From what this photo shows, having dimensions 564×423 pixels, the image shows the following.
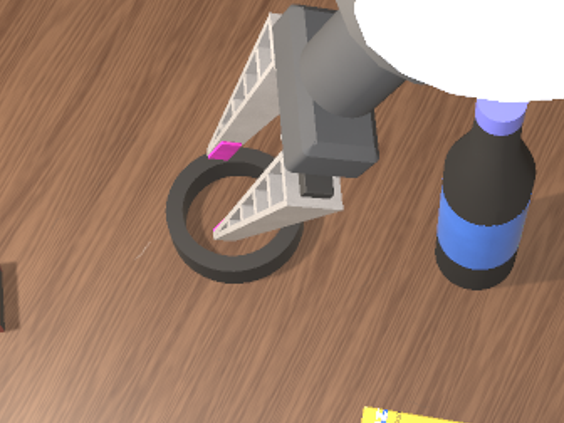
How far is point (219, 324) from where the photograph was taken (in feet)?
3.362

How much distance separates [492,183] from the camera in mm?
881

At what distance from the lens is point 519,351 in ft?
3.289

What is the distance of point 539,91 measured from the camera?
0.505 m

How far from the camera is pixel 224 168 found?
106.1cm
